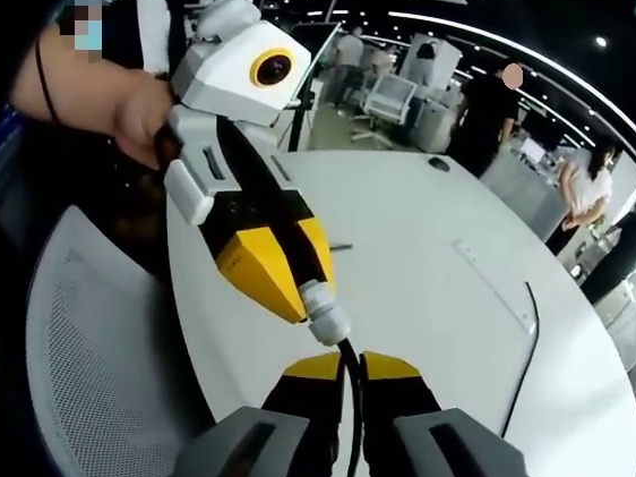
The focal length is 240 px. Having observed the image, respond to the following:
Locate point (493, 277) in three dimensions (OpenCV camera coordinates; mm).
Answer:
(419, 94, 457)

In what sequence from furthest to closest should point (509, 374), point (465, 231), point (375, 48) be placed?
point (375, 48) → point (465, 231) → point (509, 374)

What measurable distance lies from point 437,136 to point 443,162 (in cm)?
268.9

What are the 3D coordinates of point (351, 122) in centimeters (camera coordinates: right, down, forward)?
(48.1, -178.2, 336.8)

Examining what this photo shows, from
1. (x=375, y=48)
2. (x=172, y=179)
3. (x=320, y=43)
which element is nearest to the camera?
(x=172, y=179)

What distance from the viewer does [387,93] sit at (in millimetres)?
2261

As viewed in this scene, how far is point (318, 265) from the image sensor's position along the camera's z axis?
12.2 cm

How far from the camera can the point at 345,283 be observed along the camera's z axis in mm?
371

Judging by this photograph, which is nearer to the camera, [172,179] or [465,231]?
[172,179]

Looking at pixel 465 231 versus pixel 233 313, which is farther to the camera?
pixel 465 231

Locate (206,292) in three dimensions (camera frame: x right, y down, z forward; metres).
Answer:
(-0.159, 0.076, 0.307)

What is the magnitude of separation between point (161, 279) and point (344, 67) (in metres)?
4.154

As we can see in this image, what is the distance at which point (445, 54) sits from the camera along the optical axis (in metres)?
3.110

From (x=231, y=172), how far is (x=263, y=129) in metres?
0.058

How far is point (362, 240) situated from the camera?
450 millimetres

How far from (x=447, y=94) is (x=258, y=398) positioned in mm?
5016

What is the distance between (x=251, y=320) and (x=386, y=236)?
310mm

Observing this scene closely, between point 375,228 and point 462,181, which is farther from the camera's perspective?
point 462,181

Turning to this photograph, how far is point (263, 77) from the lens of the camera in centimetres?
11.0

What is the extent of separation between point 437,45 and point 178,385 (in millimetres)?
5248

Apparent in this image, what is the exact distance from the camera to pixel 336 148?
8.281ft

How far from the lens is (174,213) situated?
39.3 cm

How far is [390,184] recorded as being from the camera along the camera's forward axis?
2.102 feet
